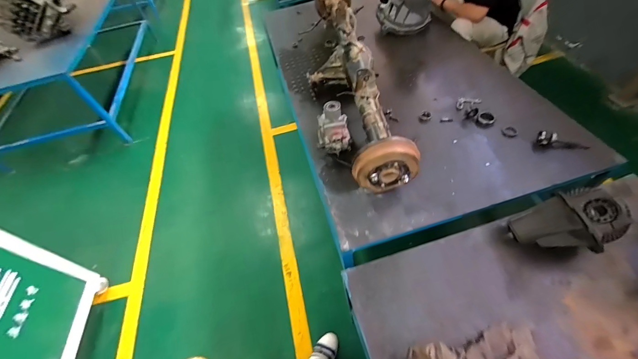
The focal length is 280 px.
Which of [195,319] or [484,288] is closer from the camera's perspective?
[484,288]

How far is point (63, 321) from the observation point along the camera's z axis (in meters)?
1.37

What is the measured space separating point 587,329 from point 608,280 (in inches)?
6.72

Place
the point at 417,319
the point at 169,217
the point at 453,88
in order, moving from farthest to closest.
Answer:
the point at 169,217
the point at 453,88
the point at 417,319

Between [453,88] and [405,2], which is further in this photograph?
[405,2]

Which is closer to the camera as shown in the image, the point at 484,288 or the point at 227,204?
the point at 484,288

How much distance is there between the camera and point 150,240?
1.87 meters

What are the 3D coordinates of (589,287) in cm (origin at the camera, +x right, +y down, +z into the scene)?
(78.2, 31.2, 80.8)

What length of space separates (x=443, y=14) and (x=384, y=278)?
6.286ft

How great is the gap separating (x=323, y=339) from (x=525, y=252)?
3.256 feet

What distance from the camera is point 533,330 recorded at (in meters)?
0.77

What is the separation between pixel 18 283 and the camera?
47.67 inches

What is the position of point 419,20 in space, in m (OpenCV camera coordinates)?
(0.627, -0.992, 1.749)

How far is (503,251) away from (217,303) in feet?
5.06

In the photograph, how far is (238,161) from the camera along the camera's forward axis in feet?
7.50

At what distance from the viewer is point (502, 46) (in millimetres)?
2054

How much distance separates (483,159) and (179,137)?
2.34 metres

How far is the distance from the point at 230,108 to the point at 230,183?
0.97 meters

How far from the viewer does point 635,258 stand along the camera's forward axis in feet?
2.74

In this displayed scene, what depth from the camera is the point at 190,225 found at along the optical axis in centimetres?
196.3

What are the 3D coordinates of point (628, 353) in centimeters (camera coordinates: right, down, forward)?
(79.9, 45.1, 72.3)

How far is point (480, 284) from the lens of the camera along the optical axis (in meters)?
0.86

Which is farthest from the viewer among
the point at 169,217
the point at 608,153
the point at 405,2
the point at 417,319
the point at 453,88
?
the point at 169,217
